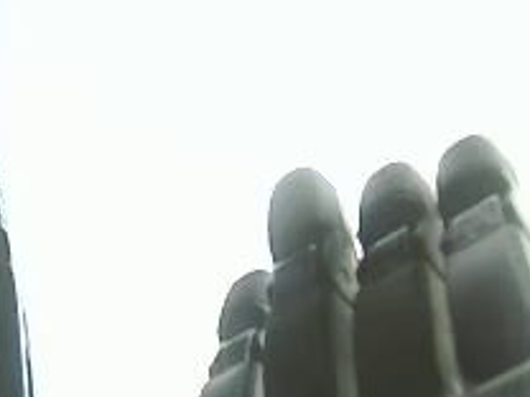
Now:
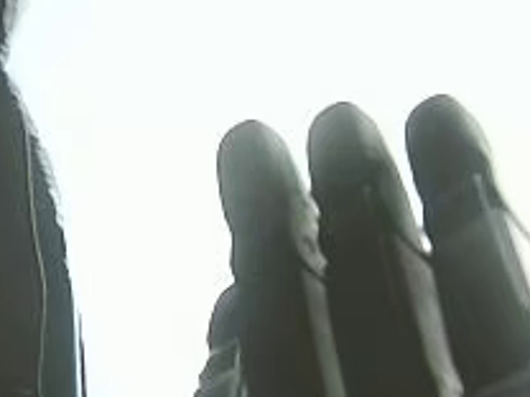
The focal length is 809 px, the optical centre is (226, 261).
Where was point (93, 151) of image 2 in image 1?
[33, 156]
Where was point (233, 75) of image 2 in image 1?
[163, 79]
